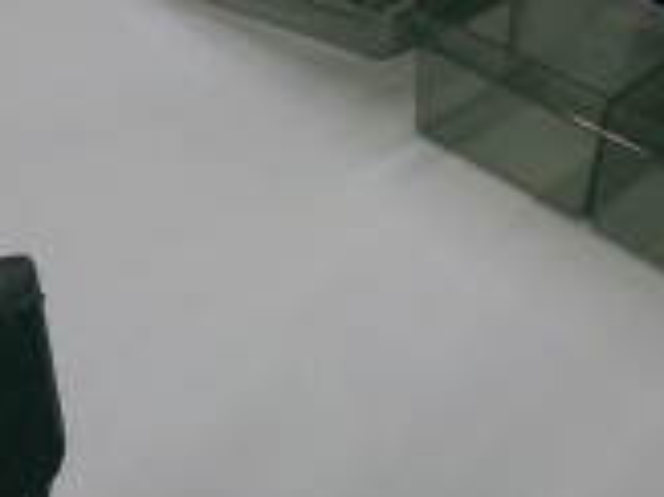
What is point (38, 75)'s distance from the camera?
0.297 meters

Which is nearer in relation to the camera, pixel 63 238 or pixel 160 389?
pixel 160 389

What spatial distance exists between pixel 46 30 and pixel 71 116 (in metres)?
0.054

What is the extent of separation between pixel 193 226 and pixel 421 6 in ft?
0.281

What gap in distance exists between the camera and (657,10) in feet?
0.782

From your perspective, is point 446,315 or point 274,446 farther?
point 446,315

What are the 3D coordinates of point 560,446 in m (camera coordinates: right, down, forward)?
(0.049, 0.042, 0.182)

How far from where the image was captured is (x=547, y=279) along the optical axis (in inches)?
8.69

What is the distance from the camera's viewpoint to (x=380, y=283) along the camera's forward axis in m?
0.222

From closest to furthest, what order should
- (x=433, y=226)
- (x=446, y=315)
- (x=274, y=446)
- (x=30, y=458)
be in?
(x=30, y=458) → (x=274, y=446) → (x=446, y=315) → (x=433, y=226)

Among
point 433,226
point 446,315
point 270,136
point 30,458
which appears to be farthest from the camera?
point 270,136

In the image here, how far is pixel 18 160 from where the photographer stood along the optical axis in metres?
0.263

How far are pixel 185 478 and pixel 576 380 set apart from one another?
0.088 metres

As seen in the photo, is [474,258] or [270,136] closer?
[474,258]

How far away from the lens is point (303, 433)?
188 mm

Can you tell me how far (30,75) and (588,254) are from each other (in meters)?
0.185

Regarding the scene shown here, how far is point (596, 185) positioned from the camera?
0.222m

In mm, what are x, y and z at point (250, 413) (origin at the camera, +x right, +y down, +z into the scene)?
(-17, 36, 193)

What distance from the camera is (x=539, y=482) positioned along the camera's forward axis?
175mm

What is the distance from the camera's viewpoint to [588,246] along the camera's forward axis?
22.9 cm

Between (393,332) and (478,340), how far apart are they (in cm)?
2.0

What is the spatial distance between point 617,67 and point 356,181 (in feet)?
0.274

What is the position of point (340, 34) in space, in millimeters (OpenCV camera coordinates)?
(3, -65, 276)
